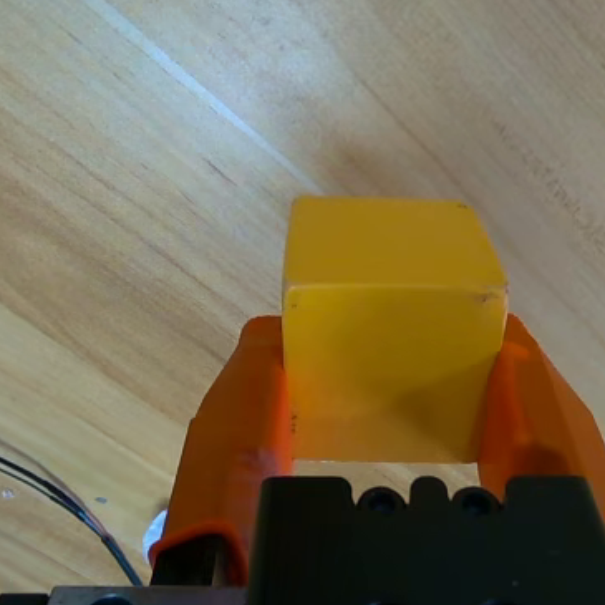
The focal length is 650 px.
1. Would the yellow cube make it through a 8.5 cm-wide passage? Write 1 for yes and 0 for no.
1
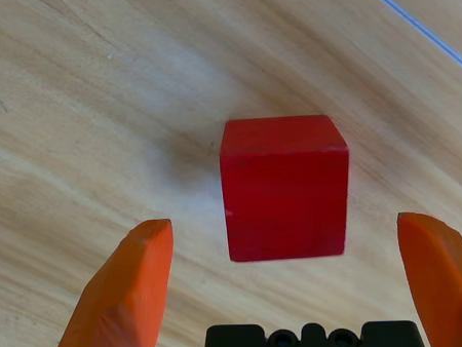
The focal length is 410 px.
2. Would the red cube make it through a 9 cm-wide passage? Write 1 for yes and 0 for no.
1
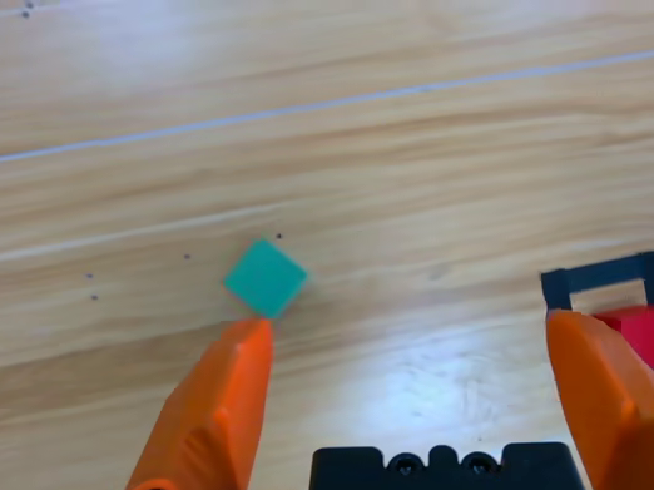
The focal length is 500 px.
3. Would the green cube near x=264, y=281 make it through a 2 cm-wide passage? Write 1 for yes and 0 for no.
0
